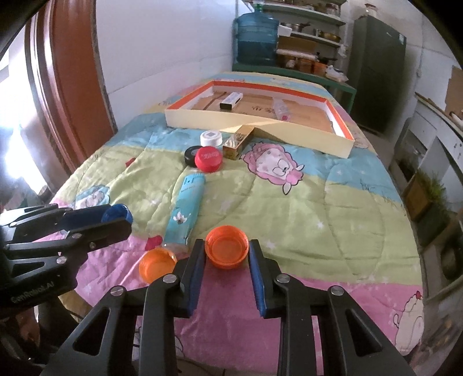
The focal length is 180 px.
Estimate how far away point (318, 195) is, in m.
0.173
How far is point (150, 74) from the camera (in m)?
0.321
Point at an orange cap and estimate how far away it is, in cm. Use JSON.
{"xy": [227, 244], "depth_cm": 12.3}
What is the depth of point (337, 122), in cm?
26.7
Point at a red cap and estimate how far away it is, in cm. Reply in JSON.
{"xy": [208, 159], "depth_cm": 18.7}
